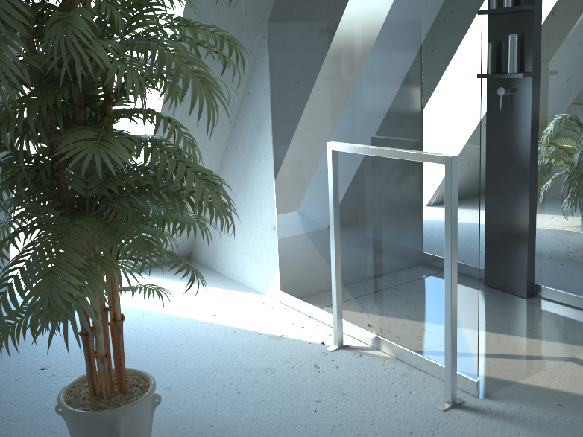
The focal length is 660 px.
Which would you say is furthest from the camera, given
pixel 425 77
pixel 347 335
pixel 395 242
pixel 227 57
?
pixel 347 335

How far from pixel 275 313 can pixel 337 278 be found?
1.94 ft

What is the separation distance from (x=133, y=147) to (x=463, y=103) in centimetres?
120

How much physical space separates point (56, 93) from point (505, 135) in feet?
7.31

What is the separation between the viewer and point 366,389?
2.44m

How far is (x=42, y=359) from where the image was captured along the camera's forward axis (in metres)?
2.77

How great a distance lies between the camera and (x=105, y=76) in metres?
1.72

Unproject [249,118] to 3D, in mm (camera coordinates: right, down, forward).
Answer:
(-211, -501, 3289)

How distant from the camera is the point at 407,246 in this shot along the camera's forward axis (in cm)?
252

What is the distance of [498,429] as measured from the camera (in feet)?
7.09

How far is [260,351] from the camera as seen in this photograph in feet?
9.14

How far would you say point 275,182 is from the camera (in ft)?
10.5

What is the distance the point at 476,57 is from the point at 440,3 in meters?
0.23

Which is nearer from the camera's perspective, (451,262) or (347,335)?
(451,262)

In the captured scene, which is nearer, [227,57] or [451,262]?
[227,57]

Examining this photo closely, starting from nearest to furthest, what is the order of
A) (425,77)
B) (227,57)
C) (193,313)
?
(227,57) < (425,77) < (193,313)

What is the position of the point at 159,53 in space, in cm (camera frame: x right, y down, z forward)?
(-30, -38, 147)

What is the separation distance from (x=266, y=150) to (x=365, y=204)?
734 mm

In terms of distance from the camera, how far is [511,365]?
2.59m

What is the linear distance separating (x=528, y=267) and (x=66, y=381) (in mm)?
2160

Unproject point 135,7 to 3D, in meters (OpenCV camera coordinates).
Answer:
(-0.42, -0.57, 1.75)

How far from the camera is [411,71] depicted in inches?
92.4
